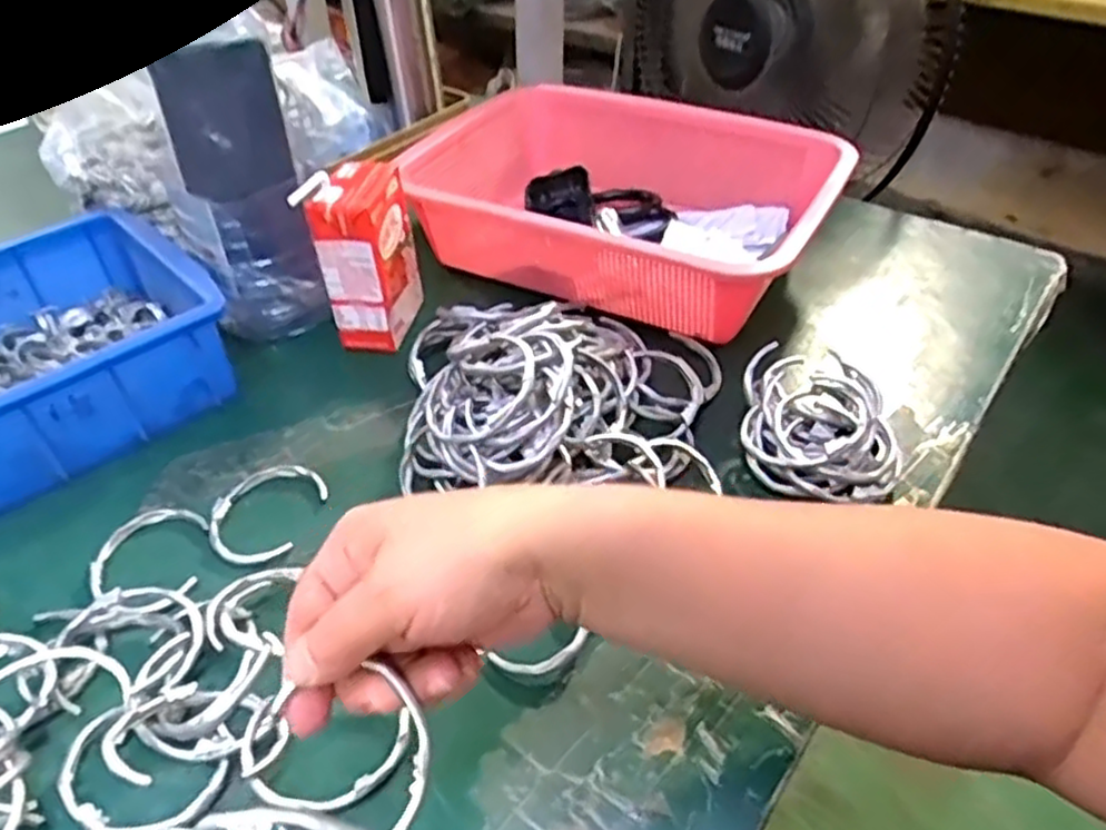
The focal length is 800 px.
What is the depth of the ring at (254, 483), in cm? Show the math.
Endpoints: (214, 552), (319, 474)
Real size ≈ 7.1 cm
Size in pixels = √((319 − 214)² + (552 − 474)²) = 131 px
Distance = focal length × real size / size in pixels = 800 × 7.1 / 131 = 43.4 cm
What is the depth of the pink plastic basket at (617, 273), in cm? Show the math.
Endpoints: (409, 147), (801, 253)
Real size ≈ 30.5 cm
Size in pixels = √((801 − 409)² + (253 − 147)²) = 406 px
Distance = focal length × real size / size in pixels = 800 × 30.5 / 406 = 60.1 cm
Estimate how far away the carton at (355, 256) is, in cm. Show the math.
Endpoints: (325, 171), (394, 352)
Real size ≈ 12.9 cm
Size in pixels = √((394 − 325)² + (352 − 171)²) = 194 px
Distance = focal length × real size / size in pixels = 800 × 12.9 / 194 = 53.2 cm
